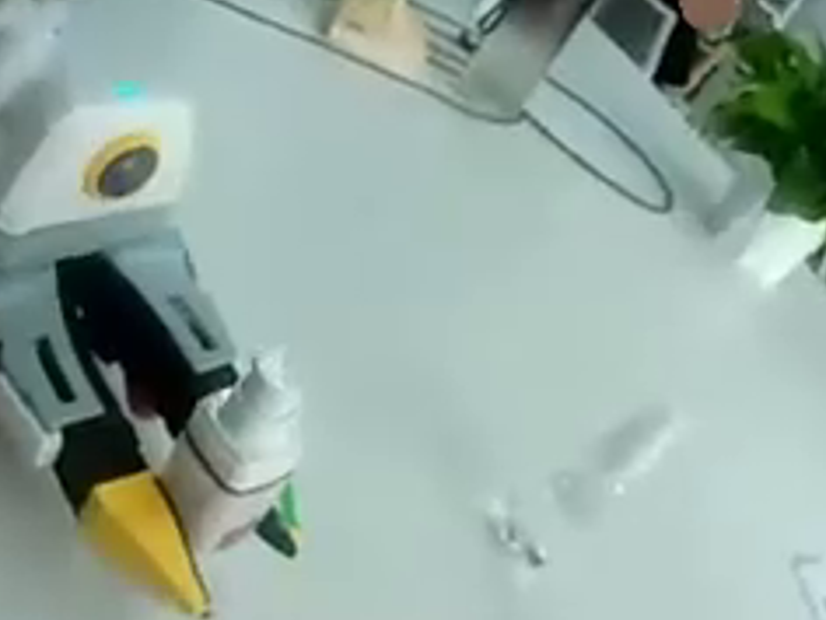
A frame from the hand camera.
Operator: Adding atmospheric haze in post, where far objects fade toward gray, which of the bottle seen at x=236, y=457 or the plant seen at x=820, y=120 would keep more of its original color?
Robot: the bottle
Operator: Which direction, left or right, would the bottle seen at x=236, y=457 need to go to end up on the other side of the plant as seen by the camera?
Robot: right
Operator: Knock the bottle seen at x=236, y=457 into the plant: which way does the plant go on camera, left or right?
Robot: right
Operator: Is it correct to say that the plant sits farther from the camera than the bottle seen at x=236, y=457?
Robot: yes
